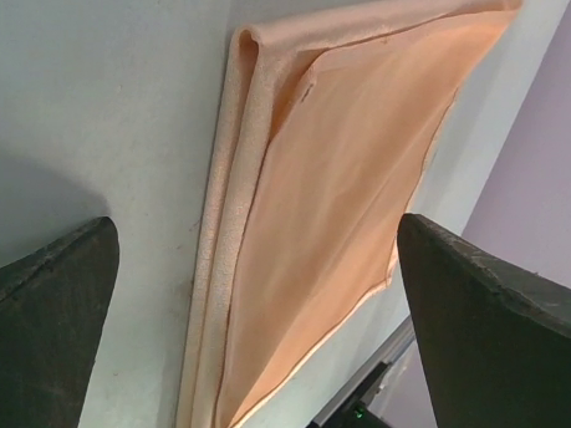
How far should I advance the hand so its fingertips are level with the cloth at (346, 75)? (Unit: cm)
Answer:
8
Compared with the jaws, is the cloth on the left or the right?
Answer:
right
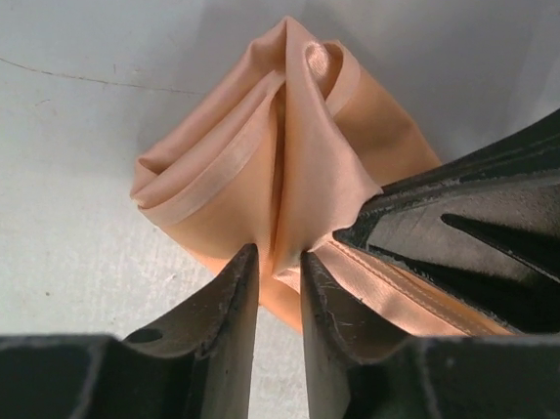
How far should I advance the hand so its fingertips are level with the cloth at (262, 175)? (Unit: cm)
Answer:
2
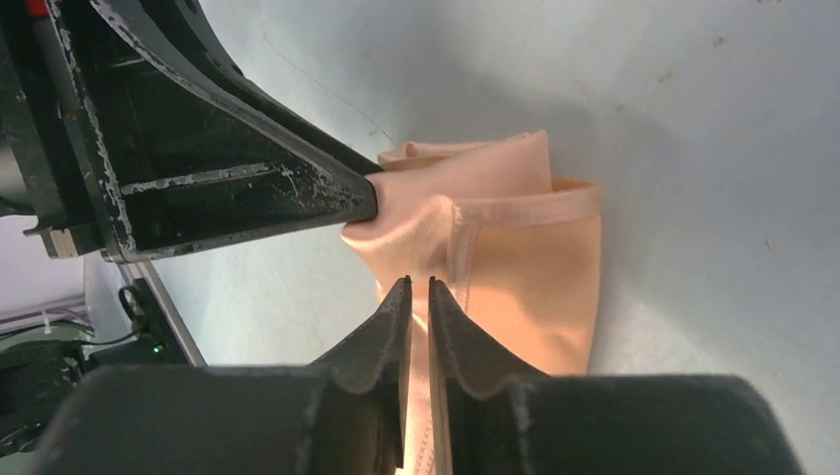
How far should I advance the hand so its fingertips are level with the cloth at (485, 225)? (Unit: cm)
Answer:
1
